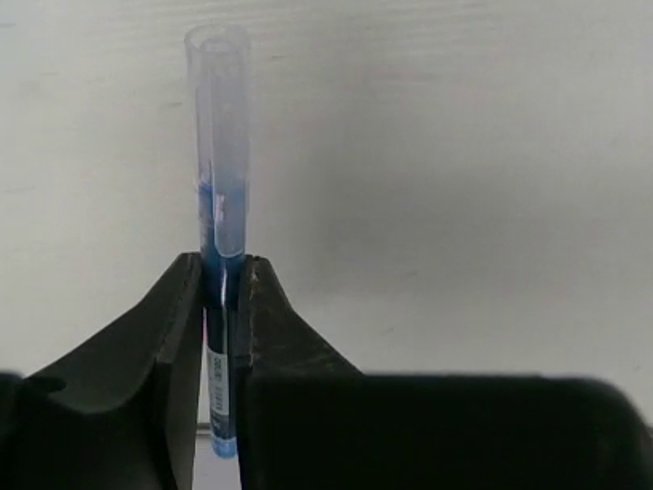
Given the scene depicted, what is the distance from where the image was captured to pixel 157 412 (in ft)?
0.222

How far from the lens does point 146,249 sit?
29.7cm

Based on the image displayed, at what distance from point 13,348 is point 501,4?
29.6 centimetres

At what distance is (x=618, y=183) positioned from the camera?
279mm

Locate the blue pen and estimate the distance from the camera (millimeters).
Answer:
(218, 152), 114 millimeters

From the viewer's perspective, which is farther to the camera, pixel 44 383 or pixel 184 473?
pixel 184 473

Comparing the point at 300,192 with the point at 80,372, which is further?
the point at 300,192

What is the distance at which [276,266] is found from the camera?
302mm

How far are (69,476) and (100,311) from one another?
291 mm

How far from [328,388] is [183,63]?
0.771 ft

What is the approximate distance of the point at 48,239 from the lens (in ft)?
0.966

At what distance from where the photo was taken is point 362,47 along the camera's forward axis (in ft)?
0.805

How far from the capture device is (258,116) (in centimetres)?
26.1

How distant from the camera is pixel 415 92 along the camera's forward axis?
25.6cm

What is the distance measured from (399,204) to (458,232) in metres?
0.031

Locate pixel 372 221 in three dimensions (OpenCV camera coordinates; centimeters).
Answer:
(2.0, -1.1, 28.9)

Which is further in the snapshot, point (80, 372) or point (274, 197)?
point (274, 197)

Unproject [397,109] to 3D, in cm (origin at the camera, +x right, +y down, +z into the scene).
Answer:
(2.9, -5.6, 26.0)
